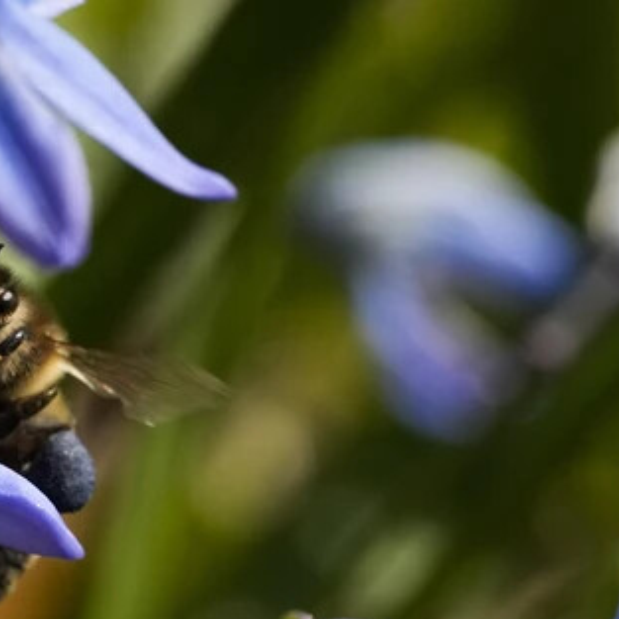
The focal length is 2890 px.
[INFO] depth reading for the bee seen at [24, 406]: 10.7 cm
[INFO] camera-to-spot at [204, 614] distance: 16.0 cm
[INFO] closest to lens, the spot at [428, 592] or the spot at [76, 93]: the spot at [76, 93]
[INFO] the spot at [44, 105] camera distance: 9.0 cm
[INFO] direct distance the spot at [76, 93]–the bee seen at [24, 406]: 2.0 cm
